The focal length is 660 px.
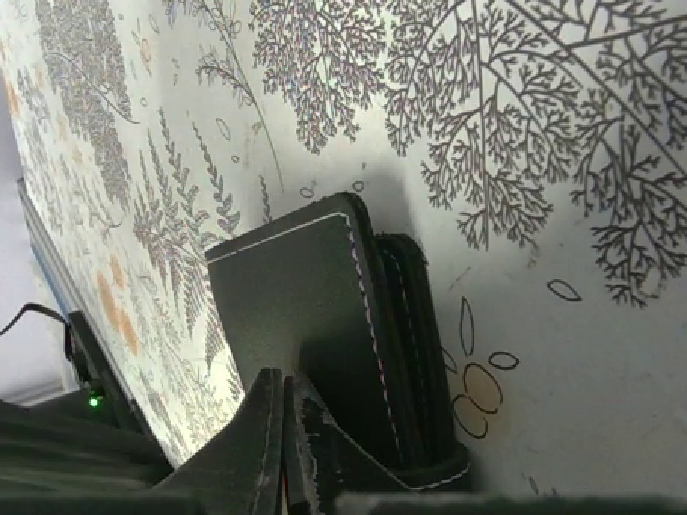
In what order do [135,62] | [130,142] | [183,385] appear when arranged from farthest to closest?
1. [183,385]
2. [130,142]
3. [135,62]

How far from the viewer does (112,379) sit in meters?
0.437

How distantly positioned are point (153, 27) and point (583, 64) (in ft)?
0.520

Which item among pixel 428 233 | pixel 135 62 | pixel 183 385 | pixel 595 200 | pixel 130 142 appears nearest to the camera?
pixel 595 200

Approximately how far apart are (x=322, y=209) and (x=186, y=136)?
0.307 feet

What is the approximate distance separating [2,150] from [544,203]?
2.066 ft

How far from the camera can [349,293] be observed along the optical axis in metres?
0.127

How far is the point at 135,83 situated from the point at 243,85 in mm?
91

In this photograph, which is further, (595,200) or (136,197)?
(136,197)

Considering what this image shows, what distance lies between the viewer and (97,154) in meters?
0.315

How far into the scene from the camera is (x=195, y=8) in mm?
176

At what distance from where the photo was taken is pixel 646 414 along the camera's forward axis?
90 mm

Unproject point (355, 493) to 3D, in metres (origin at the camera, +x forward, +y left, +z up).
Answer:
(0.078, -0.001, -0.029)

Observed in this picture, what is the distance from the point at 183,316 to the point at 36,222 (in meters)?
0.397

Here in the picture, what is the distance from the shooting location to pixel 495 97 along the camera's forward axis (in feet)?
0.322

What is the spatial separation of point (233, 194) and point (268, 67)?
0.046 meters

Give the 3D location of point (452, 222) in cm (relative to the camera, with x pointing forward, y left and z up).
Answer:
(11.3, -1.8, 0.6)

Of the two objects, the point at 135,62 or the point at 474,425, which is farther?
the point at 135,62

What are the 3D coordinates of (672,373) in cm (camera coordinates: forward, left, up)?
(8.5, -4.2, -1.5)

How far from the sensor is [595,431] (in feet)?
0.322

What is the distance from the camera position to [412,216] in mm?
121

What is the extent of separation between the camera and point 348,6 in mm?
122

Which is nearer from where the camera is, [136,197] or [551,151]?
[551,151]
